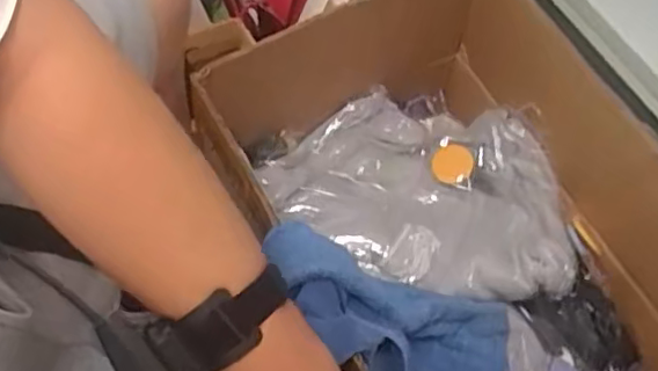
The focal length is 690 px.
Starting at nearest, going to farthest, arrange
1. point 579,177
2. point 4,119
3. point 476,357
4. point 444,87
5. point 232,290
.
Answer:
point 4,119 → point 232,290 → point 476,357 → point 579,177 → point 444,87

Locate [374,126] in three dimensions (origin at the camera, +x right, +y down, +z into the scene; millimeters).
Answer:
(62, -79, 933)

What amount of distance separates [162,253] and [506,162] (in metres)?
0.65

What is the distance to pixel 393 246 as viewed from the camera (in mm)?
825

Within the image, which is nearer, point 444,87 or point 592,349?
point 592,349

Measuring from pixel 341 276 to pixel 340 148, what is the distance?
345 mm

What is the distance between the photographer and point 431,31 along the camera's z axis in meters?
1.02

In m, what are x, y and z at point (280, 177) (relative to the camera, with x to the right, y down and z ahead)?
(-0.061, -0.010, 0.871)

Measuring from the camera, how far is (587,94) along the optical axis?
0.80 metres

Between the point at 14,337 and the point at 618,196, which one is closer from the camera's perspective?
the point at 14,337

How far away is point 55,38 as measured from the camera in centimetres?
32.9

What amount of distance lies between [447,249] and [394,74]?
1.180ft

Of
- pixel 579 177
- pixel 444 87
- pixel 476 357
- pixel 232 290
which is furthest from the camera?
pixel 444 87

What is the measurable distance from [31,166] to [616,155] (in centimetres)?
63.5

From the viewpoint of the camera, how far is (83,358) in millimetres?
512

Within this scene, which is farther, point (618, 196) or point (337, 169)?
point (337, 169)

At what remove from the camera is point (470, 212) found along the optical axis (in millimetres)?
889

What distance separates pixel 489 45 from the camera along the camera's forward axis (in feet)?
3.22

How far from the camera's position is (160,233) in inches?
13.56

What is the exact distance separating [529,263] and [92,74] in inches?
23.21

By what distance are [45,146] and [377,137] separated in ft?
2.08

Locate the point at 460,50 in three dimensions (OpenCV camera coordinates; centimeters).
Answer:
(19.3, -19.8, 101.2)

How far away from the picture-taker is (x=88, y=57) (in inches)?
13.34
